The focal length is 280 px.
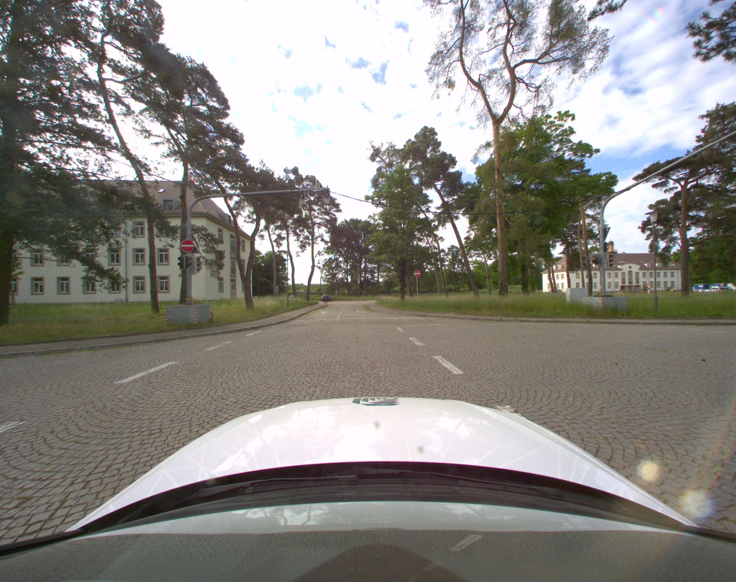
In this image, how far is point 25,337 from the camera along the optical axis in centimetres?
1018

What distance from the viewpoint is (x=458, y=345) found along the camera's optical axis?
7.82 meters

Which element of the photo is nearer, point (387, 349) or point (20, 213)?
point (387, 349)

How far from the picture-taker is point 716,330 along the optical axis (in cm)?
971

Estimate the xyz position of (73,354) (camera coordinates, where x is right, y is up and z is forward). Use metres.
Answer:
(-8.50, -1.79, 8.22)

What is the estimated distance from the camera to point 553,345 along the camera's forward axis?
7.69 m

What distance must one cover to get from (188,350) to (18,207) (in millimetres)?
9006

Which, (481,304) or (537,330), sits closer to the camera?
(537,330)

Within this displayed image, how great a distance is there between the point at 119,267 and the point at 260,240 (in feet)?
61.5

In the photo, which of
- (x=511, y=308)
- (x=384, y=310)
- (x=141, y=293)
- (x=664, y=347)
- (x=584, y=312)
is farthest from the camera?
(x=141, y=293)

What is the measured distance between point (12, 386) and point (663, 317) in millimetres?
22727

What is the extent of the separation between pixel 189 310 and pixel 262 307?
7.10 meters

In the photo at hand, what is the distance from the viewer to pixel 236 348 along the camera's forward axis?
8.17 metres

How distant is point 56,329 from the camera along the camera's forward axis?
39.3 feet

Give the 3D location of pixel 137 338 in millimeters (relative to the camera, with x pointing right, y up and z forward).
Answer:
(-8624, -1764, 10654)

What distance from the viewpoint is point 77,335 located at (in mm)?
10717

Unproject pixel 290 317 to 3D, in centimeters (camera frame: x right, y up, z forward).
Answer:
(-507, -174, 1850)

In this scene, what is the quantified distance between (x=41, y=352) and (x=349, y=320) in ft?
37.4

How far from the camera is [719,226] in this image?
22.6m

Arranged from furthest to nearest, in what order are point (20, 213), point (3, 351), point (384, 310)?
point (384, 310), point (20, 213), point (3, 351)

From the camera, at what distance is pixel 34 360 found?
24.2 feet

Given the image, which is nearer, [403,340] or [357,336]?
[403,340]

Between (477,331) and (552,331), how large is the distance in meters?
2.66
